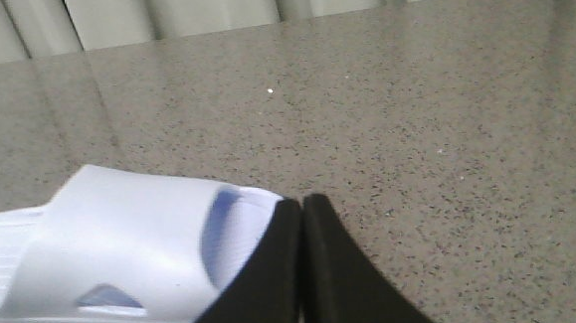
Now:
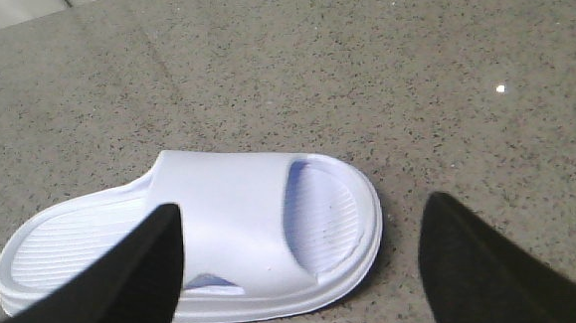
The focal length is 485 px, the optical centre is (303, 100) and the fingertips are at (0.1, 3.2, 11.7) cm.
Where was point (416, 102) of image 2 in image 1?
[358, 157]
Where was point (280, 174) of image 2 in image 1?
[206, 197]
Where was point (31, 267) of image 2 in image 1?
out of view
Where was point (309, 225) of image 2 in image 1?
[232, 256]
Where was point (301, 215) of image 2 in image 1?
[225, 247]
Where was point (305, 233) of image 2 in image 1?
[227, 264]
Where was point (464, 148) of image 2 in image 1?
[400, 199]
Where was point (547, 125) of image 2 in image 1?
[482, 184]
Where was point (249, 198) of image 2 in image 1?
[168, 213]
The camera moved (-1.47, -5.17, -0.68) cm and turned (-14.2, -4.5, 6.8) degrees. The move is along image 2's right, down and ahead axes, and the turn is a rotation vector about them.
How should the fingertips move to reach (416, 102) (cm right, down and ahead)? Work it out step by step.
Match in image 1: (358, 157)
Lens distortion: small
With the camera's turn undone = (358, 157) rotated by (14.2, 4.5, -6.8) degrees = (397, 27)
Parallax in y = 27 − 102 = -75 px
Pixels from centre = 27 − 100 = -73 px
Depth = (focal length × move down − pixels from centre × move ahead) / parallax = (485 × (-5.17) − (-73) × (-0.68)) / (-75) = (-2507.45 − 49.64) / (-75) = -2557.09 / (-75) = 34.1 cm
Right of the camera = (x − centre x) × depth / focal length = (416 − 303) × 34.1 / 485 = 7.9 cm
Down from the camera = (y − centre y) × depth / focal length = (102 − 100) × 34.1 / 485 = 0.1 cm
Offset = (right, down, depth) − fingertips = (7.9, 0.1, 34.1) − (0.1, 3.2, 11.7) = (7.8, -3.1, 22.4) cm
Would closing now pinch that exact spot? no
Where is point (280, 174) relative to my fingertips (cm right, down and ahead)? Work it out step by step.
Match in image 1: (206, 197)
Lens distortion: small
With the camera's turn undone = (206, 197) rotated by (14.2, 4.5, -6.8) degrees = (251, 84)
Parallax in y = 84 − 174 = -90 px
Pixels from centre = 84 − 100 = -16 px
Depth = (focal length × move down − pixels from centre × move ahead) / parallax = (485 × (-5.17) − (-16) × (-0.68)) / (-90) = (-2507.45 − 10.88) / (-90) = -2518.33 / (-90) = 28.0 cm
Right of the camera = (x − centre x) × depth / focal length = (280 − 303) × 28.0 / 485 = -1.3 cm
Down from the camera = (y − centre y) × depth / focal length = (174 − 100) × 28.0 / 485 = 4.3 cm
Offset = (right, down, depth) − fingertips = (-1.3, 4.3, 28.0) − (0.1, 3.2, 11.7) = (-1.4, 1.1, 16.3) cm
Would closing now pinch that exact spot? no
